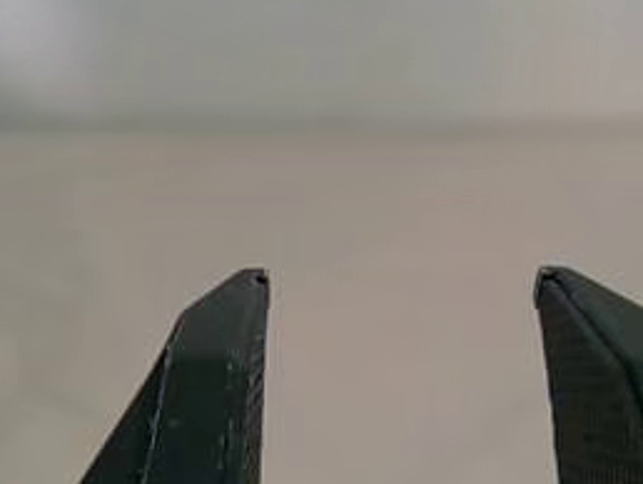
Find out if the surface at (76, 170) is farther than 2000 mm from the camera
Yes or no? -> No
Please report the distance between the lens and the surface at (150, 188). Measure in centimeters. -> Approximately 89.3 cm
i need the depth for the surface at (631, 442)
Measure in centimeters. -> Approximately 8.1 cm
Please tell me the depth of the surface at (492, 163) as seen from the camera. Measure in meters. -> Approximately 0.913 m
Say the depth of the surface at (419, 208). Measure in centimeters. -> Approximately 85.4 cm
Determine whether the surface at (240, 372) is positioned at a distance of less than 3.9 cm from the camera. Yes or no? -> No
